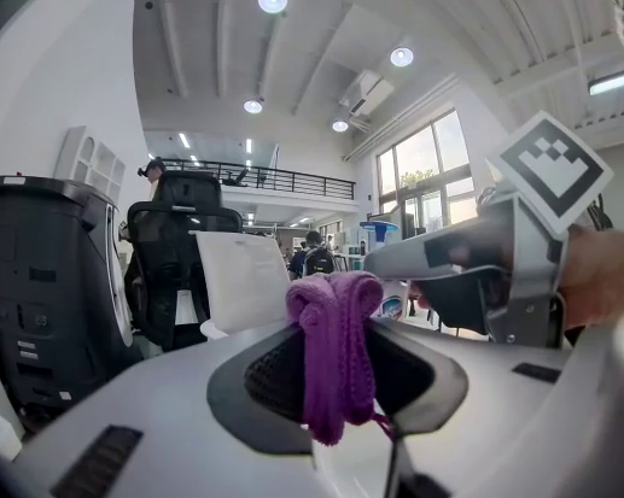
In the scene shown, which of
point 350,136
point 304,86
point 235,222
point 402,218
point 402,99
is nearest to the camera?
point 235,222

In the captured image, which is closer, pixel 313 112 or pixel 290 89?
pixel 290 89

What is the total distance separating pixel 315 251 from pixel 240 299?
115.1 cm

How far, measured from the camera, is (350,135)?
6240 millimetres

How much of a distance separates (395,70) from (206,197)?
5676 millimetres

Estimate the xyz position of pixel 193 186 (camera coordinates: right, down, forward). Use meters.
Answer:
(-0.514, -0.258, 0.693)

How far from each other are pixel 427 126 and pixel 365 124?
6.662ft

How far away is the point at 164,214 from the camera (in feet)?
2.14

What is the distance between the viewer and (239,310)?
0.69 metres

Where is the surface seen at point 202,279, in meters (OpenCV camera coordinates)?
(-0.505, 0.145, 0.787)

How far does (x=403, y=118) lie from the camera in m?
3.93

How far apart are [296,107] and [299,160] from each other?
1872mm

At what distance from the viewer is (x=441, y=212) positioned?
3.90m

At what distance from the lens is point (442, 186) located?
3.76 metres

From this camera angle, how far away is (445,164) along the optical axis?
3570 mm

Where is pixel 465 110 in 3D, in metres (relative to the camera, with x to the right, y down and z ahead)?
(3.370, -3.035, 2.525)

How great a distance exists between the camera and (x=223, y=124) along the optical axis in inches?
190.92

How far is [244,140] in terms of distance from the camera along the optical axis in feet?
17.93

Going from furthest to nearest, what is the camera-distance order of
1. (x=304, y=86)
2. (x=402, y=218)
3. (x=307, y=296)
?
1. (x=304, y=86)
2. (x=402, y=218)
3. (x=307, y=296)

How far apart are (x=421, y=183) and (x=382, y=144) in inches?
81.63

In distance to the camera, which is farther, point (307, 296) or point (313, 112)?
point (313, 112)

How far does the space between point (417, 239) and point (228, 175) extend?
20.459 ft

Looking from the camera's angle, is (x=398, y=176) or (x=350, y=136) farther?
(x=350, y=136)
